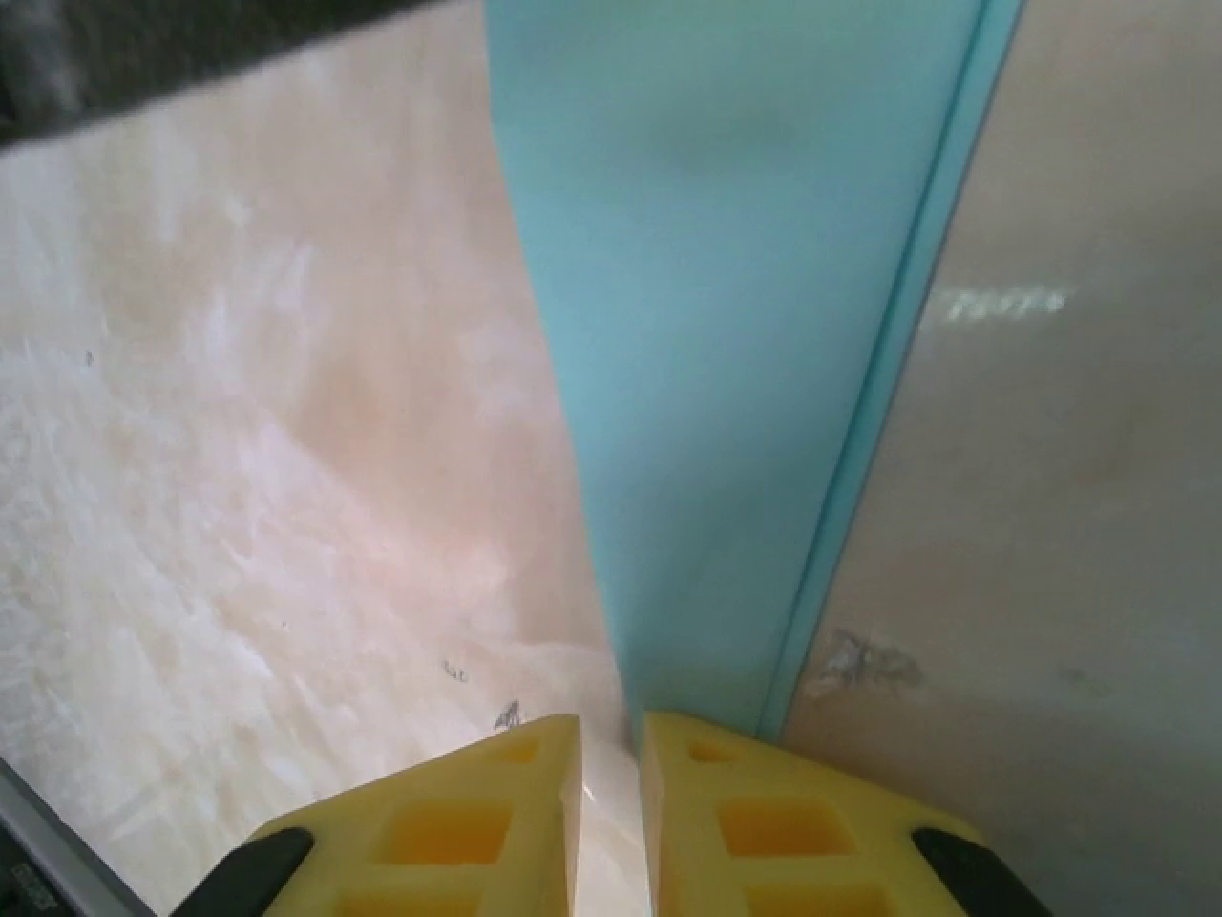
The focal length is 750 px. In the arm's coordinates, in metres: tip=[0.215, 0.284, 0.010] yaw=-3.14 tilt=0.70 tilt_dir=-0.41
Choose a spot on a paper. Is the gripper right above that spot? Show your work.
Paper: pixel (736, 344)
Where the gripper would land: (636, 736)
Gap right in the image ≈ 0.013 m
Gap up in the image ≈ 0.050 m
Image right, in the arm's axes = (cos(yaw), sin(yaw)) = (cos(-3.14), sin(-3.14)) = (-1.000, -0.002)
Image up, in the arm's axes = (-sin(yaw), cos(yaw)) = (0.002, -1.000)
Move = gap right · image right + gap up · image up = 0.013 · (-1.000, -0.002) + 0.050 · (0.002, -1.000) = (-0.013, -0.050) m
New position = tip + move = (0.215, 0.284) + (-0.013, -0.050) = (0.202, 0.234) m
Distance to move = √((-0.013)² + (-0.050)²) = 0.052 m
Lined up (within 0.02 m)? 0.052 ≥ 0.02, so no
